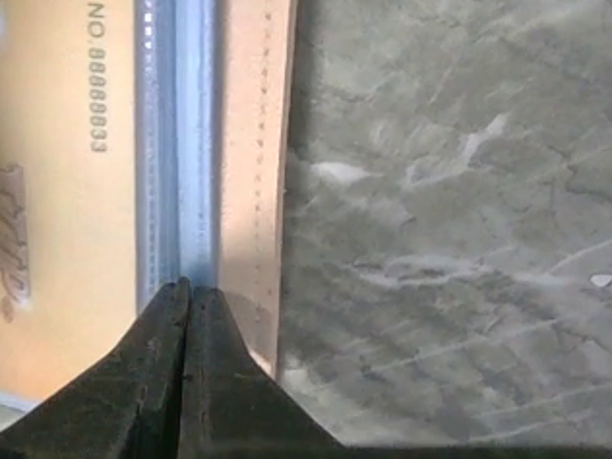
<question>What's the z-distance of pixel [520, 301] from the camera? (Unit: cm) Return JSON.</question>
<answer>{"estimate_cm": 14.7}</answer>
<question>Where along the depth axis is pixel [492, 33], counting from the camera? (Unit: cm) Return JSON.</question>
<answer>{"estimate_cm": 12.9}</answer>
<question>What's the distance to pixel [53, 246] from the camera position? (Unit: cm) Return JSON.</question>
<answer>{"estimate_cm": 14.7}</answer>
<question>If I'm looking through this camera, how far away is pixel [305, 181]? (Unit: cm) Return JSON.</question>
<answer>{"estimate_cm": 14.5}</answer>
